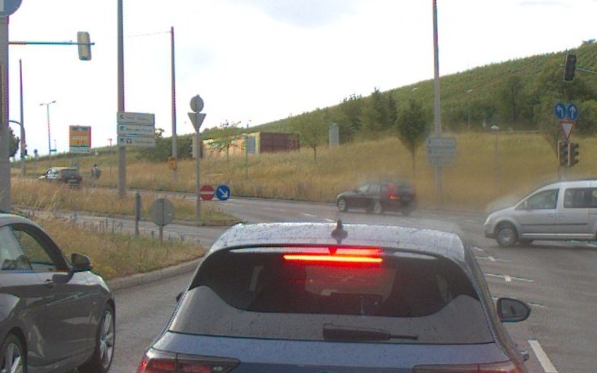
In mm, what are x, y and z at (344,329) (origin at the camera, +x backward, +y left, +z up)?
(-4646, -174, -510)

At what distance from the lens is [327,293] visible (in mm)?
4937

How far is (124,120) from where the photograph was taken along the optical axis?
58.6m

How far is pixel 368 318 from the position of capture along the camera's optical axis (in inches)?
188

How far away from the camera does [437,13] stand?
223ft

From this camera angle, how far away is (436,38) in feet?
223

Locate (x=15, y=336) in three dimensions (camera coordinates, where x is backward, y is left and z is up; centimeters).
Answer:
(-856, 193, -97)

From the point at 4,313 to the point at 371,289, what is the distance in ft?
13.8

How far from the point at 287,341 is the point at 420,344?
0.50 metres

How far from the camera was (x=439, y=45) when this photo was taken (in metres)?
67.9

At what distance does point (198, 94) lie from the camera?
47912mm

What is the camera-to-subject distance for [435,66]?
2667 inches

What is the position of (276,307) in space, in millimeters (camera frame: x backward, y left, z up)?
(-4859, 83, -451)

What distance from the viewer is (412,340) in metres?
4.65
